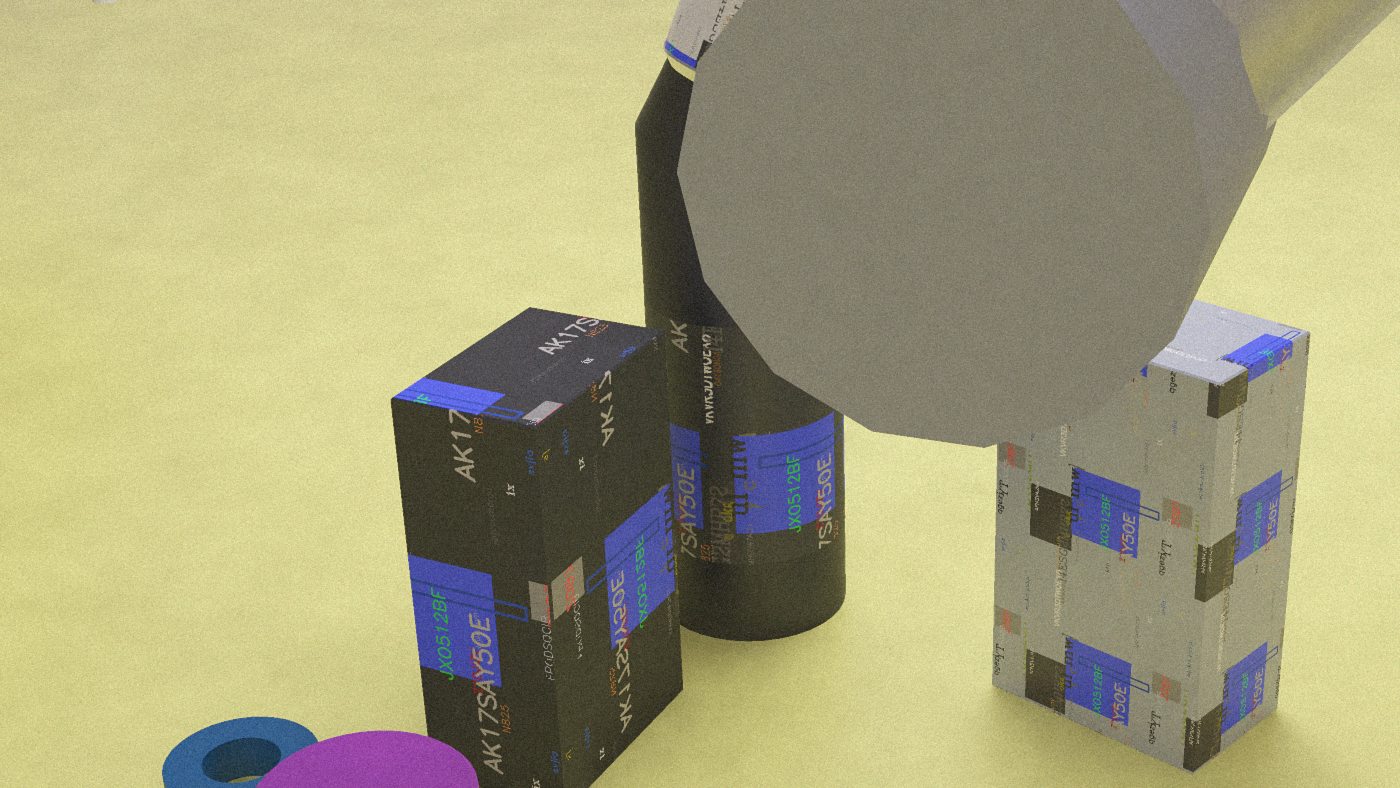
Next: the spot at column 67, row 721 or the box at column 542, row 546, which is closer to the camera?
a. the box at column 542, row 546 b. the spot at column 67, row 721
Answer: a
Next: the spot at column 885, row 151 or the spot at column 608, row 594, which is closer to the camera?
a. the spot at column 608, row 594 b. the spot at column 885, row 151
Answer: b
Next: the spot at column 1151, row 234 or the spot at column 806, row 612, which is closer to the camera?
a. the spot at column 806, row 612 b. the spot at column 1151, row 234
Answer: b
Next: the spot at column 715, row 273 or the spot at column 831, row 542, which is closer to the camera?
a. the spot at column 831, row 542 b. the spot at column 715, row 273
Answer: b
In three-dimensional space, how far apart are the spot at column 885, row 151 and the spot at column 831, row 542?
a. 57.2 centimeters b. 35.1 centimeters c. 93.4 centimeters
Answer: a
